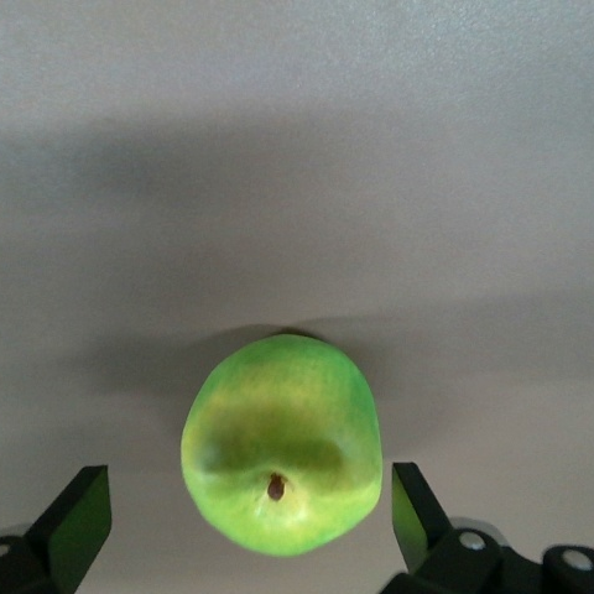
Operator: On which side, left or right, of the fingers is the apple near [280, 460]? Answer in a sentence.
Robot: Horizontally, the apple near [280, 460] is offset from the gripper to the right.
